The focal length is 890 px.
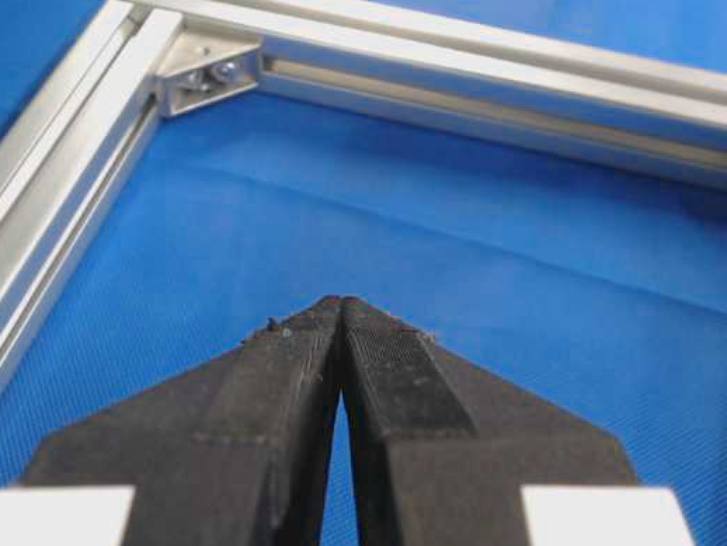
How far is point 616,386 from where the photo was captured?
0.260 m

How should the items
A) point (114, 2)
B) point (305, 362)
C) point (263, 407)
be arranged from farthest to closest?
point (114, 2), point (305, 362), point (263, 407)

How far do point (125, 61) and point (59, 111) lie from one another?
3.2 centimetres

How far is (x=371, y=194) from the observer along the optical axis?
0.298 metres

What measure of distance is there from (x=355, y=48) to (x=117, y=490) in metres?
0.253

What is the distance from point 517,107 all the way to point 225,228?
0.110 metres

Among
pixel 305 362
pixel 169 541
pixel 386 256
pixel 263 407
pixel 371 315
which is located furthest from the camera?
pixel 386 256

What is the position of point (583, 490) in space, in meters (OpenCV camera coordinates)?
(0.017, 0.017, 0.069)

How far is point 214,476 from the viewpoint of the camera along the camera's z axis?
70mm

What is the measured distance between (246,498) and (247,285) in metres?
0.203

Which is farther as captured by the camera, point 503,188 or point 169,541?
point 503,188

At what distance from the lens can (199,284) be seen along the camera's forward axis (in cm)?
26.7

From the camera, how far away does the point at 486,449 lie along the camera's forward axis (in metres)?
0.074

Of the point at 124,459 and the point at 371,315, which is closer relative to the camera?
the point at 124,459

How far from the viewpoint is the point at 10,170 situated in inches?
9.92

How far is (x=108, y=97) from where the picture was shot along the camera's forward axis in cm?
28.0

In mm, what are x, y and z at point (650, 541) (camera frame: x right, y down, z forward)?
(21, 19, 64)

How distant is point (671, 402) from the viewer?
0.258 m

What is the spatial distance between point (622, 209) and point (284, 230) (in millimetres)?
115

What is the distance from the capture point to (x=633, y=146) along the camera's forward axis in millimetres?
309

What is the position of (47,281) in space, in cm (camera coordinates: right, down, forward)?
(-8.9, 0.2, 24.8)

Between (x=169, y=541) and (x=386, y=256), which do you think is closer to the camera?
(x=169, y=541)

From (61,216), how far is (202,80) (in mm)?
82
